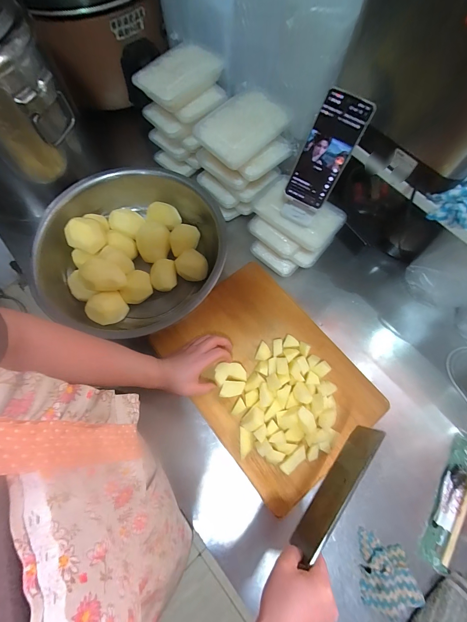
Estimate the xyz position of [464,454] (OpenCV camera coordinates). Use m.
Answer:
(0.422, 0.263, 0.497)

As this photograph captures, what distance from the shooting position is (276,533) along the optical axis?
452 mm

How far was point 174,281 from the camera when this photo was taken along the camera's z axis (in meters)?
0.603

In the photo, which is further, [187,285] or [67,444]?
[187,285]

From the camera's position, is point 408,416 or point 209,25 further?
point 209,25

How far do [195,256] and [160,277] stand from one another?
8.9cm

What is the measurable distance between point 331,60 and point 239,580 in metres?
0.851

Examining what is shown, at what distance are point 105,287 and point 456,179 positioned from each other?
2.030ft

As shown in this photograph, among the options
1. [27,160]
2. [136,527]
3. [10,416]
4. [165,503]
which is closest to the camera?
[10,416]

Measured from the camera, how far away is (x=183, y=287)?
0.625 meters

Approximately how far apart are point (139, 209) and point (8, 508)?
64.3cm

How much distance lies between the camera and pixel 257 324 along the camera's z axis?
581 mm

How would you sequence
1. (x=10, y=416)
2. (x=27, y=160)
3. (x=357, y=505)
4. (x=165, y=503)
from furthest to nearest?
(x=27, y=160), (x=357, y=505), (x=165, y=503), (x=10, y=416)

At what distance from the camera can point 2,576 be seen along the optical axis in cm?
13.4

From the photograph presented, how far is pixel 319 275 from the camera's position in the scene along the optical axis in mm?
632

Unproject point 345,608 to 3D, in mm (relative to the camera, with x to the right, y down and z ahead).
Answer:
(176, 470, 429)

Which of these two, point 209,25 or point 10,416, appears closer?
point 10,416

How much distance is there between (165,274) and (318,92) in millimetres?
442

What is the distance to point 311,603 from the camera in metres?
0.295

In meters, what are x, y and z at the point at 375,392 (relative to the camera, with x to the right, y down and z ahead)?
(0.280, 0.160, 0.537)

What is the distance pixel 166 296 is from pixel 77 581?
507 millimetres

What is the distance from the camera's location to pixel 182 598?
42.15 inches

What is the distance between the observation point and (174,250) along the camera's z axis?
1.994ft
